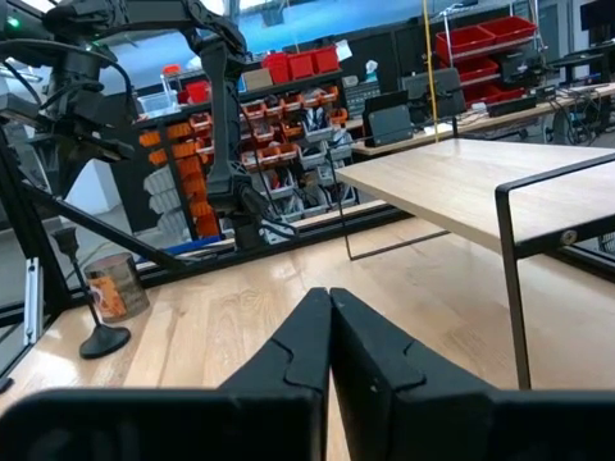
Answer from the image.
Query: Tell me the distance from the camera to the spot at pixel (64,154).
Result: 495 mm.
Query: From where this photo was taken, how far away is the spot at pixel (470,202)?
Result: 334 mm.
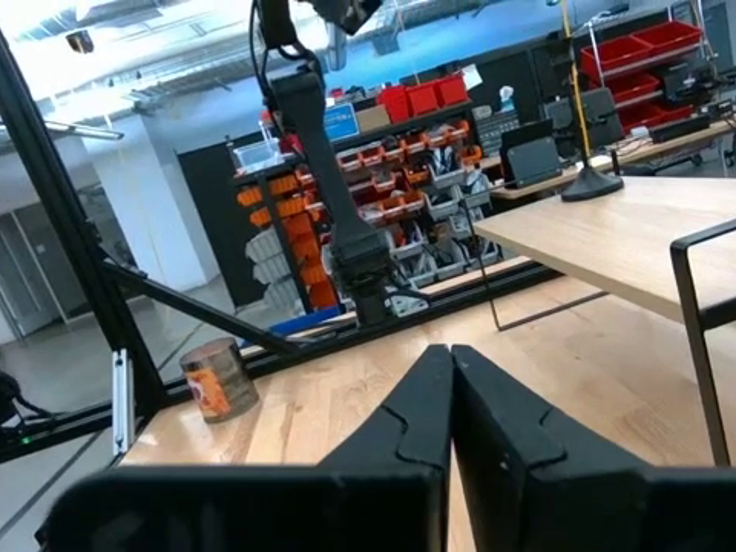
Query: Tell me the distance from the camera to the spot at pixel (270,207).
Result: 2851 mm.
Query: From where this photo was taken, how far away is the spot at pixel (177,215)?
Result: 4975 mm.
